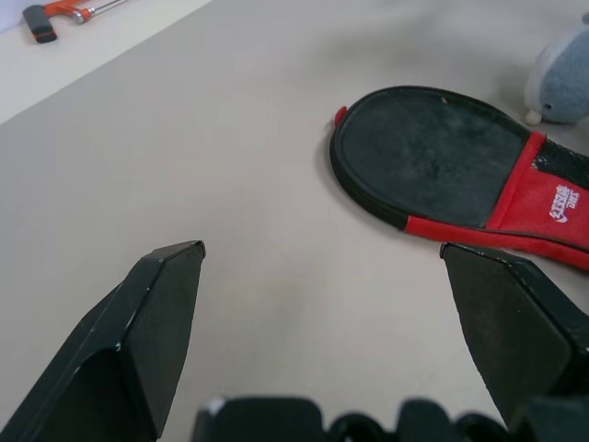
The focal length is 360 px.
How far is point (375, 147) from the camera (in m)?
0.318
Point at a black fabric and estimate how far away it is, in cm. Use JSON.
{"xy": [426, 152], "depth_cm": 31.5}
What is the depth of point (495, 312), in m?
0.077
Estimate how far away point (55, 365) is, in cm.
5.7
